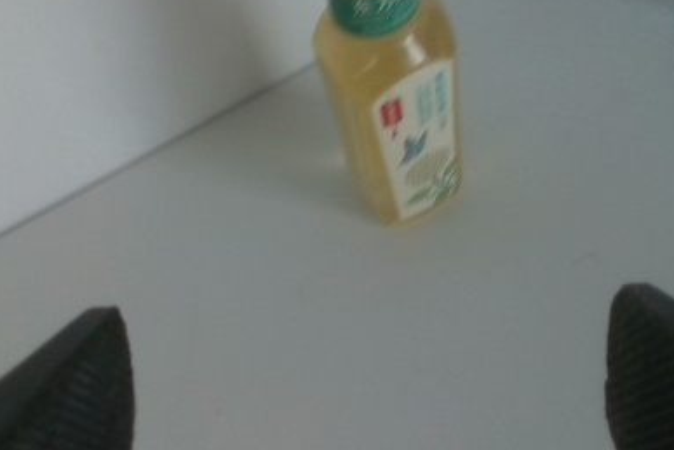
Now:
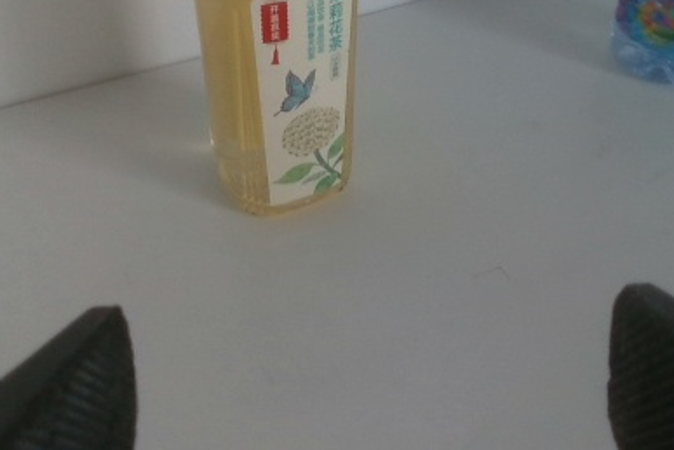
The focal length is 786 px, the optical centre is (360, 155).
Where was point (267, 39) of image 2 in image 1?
[387, 124]
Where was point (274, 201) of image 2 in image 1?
[403, 217]
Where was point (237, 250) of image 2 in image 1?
[385, 258]
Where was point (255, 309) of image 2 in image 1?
[408, 311]
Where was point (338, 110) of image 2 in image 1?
[448, 147]
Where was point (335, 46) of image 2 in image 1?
[441, 109]
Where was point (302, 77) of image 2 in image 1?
[417, 138]
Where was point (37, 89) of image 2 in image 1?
[194, 120]
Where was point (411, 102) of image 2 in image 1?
[512, 83]
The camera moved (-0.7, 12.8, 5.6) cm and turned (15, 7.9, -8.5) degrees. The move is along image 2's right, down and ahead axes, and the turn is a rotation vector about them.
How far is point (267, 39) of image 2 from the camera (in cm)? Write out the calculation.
Same point in image 1: (387, 124)
Lens distortion: small
Without the rotation = (387, 124) rotated by (-15, -7.9, 8.5) degrees = (266, 329)
Disparity in y = 329 − 39 = 290 px
Pixels from centre = 329 − 155 = 174 px
Depth = (focal length × move down − pixels from centre × move ahead) / disparity = (786 × 12.8 − 174 × 5.6) / 290 = (10060.8 − 974.4) / 290 = 9086.4 / 290 = 31.3 cm
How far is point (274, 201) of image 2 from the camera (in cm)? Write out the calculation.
Same point in image 1: (403, 217)
Lens distortion: small
Without the rotation = (403, 217) rotated by (-15, -7.9, 8.5) degrees = (267, 431)
Disparity in y = 431 − 201 = 230 px
Pixels from centre = 431 − 155 = 276 px
Depth = (focal length × move down − pixels from centre × move ahead) / disparity = (786 × 12.8 − 276 × 5.6) / 230 = (10060.8 − 1545.6) / 230 = 8515.2 / 230 = 37.0 cm
